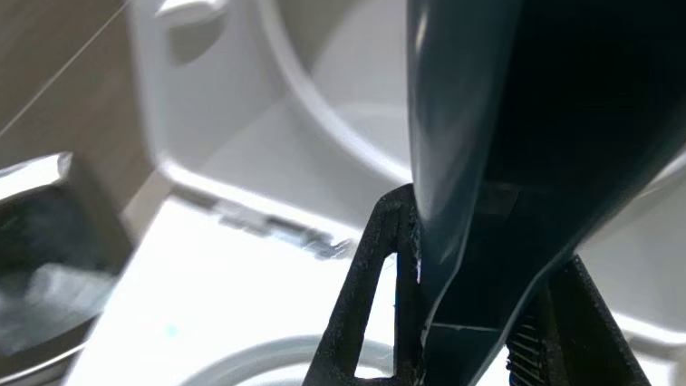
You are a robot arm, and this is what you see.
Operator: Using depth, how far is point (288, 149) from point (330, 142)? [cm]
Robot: 3.2 cm.
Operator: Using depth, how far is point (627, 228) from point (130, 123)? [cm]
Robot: 77.7 cm.
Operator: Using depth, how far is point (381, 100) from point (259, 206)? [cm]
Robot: 13.7 cm.
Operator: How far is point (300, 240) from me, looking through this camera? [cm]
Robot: 44.2 cm.
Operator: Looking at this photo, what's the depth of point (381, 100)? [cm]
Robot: 33.8 cm.
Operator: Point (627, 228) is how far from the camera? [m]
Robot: 0.316 m.
